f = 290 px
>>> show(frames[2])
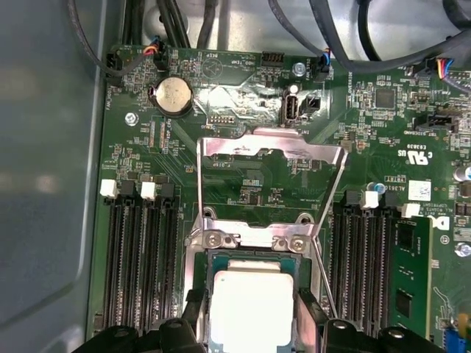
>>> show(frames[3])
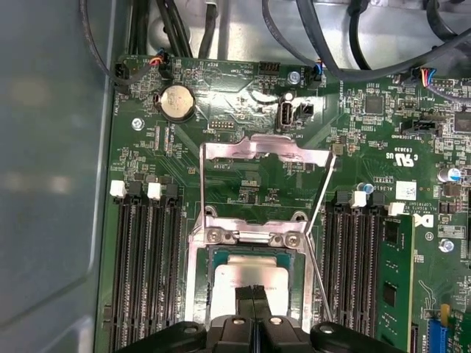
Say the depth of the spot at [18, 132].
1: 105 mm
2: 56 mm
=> 1: 105 mm
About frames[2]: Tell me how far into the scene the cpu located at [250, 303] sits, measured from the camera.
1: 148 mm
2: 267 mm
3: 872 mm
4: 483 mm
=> 1: 148 mm
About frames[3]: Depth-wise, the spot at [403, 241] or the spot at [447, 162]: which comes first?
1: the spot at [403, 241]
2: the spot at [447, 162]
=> 1: the spot at [403, 241]
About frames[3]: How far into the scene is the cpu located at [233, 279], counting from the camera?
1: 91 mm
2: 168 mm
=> 2: 168 mm
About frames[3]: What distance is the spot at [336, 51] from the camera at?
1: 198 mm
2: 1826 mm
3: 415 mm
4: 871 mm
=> 1: 198 mm
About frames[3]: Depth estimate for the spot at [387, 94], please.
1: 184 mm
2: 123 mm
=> 1: 184 mm
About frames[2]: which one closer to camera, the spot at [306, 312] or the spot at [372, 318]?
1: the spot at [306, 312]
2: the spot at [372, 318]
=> 1: the spot at [306, 312]
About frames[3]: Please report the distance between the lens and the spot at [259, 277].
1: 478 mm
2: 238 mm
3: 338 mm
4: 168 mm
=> 4: 168 mm
